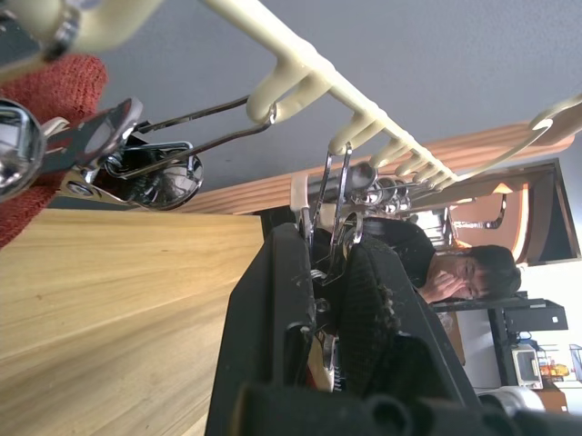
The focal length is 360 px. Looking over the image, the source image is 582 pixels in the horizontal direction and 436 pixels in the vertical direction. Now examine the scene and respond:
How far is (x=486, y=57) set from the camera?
40.3cm

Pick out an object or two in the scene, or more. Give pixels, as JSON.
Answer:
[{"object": "metal clip", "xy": [342, 186]}]

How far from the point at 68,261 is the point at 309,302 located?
0.31 m

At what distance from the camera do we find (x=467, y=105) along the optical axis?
0.44 metres

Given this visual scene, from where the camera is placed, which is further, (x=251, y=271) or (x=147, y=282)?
(x=147, y=282)

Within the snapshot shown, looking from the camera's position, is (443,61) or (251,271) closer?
(251,271)

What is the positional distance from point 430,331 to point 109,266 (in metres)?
0.34

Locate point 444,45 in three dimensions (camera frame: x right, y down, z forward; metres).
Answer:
(0.170, -0.194, 0.394)

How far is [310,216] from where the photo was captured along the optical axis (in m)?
0.11

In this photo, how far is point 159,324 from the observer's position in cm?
37.1

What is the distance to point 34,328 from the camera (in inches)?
10.51

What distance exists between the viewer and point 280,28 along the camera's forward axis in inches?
2.99

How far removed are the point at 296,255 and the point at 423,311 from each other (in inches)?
1.08

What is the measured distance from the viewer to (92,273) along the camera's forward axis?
1.050 feet

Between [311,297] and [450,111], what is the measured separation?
45.4cm

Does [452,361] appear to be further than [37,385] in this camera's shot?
No

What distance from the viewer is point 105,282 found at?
1.083 ft

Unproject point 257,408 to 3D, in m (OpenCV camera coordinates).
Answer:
(-0.005, 0.026, 0.048)
